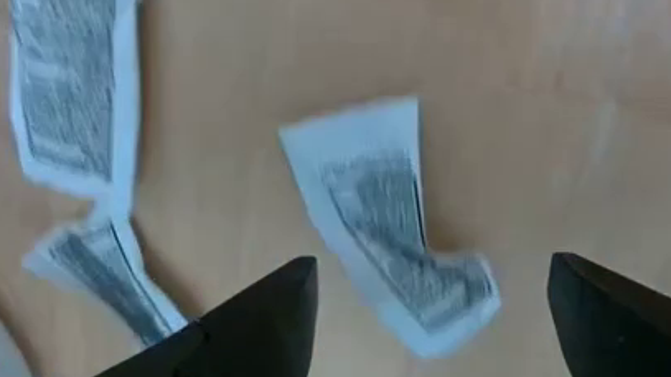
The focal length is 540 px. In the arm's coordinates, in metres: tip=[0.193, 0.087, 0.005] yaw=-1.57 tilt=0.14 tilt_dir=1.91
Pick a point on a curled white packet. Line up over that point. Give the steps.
Curled white packet: at (386, 221)
Where the gripper would land: (433, 248)
Error right in the image ~ -0.010 m
Error up in the image ~ 0.006 m
Image right, in the arm's axes = (cos(yaw), sin(yaw)) = (cos(-1.57), sin(-1.57)) = (0.001, -1.000)
Image up, in the arm's axes = (-sin(yaw), cos(yaw)) = (1.000, 0.001)
Move = error right * image right + error up * image up = -0.010 * (0.001, -1.000) + 0.006 * (1.000, 0.001) = (0.006, 0.010) m
Goal = tip + move = (0.193, 0.087) + (0.006, 0.010) = (0.199, 0.097) m
Distance to move = sqrt(0.006**2 + 0.010**2) = 0.012 m
Lined up before moving (within 0.02 m)? 0.012 < 0.02, so yes
